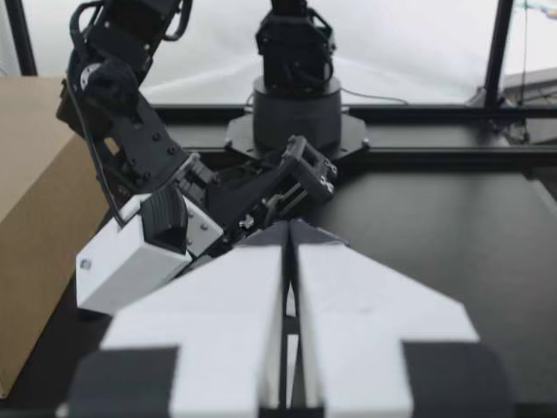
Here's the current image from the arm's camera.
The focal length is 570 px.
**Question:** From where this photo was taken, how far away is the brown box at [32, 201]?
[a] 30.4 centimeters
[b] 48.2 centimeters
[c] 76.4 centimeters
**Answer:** [b]

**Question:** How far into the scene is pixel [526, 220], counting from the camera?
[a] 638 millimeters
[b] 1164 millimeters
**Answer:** [a]

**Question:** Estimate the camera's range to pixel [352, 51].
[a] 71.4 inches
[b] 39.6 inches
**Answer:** [b]

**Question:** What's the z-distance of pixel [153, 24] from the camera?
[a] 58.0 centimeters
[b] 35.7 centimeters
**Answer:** [b]

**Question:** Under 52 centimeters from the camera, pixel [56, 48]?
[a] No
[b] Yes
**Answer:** [a]

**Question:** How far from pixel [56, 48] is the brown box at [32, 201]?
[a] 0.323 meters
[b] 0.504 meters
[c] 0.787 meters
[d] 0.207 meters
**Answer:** [b]

